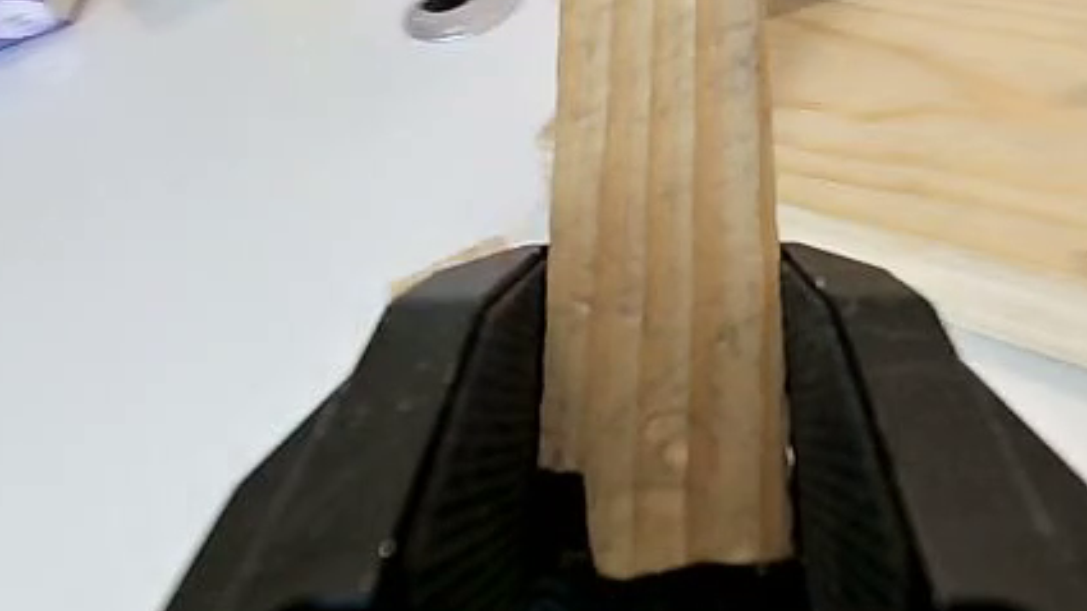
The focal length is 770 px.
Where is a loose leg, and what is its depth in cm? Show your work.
Position in the image: (661, 57)
Edges: (557, 122), (771, 113)
Size in pixels = sqrt((771 - 557)^2 + (122 - 113)^2) = 214 px
Actual size: about 2.7 cm
Distance = focal length * actual size / size in pixels = 770 * 2.7 / 214 = 9.7 cm
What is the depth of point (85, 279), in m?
0.278
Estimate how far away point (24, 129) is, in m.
0.373
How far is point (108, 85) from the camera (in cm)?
38.7
